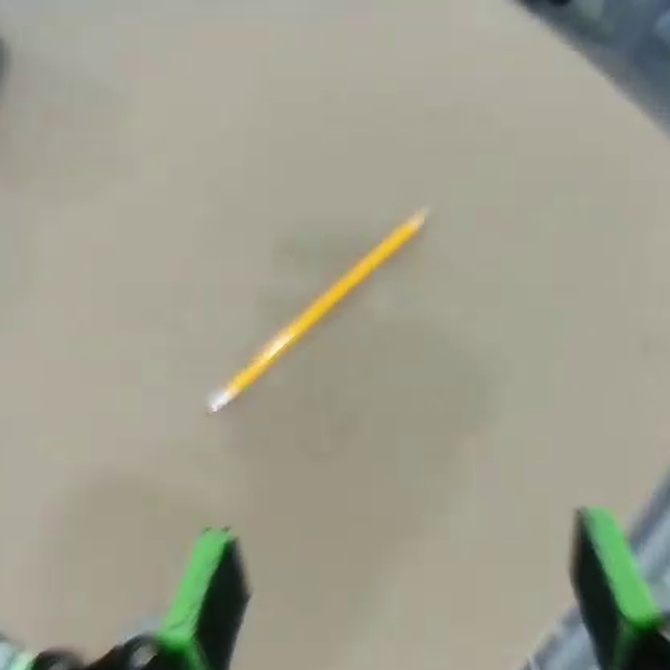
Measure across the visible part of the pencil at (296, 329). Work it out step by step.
Actual span ~ 17.8 cm
Opposite edges: (209, 409), (426, 212)
Span in the image = sqrt((426 - 209)**2 + (409 - 212)**2) = 293 px
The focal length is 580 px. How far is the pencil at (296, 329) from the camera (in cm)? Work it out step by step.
Distance from the camera = focal length * actual span / span in the image = 580 * 17.8 / 293 = 35.2 cm
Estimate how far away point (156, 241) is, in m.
0.316
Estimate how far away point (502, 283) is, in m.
0.362
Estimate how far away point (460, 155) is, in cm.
34.2
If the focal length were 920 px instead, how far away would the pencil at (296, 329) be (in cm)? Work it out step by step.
Distance from the camera = focal length * actual span / span in the image = 920 * 17.8 / 293 = 55.9 cm
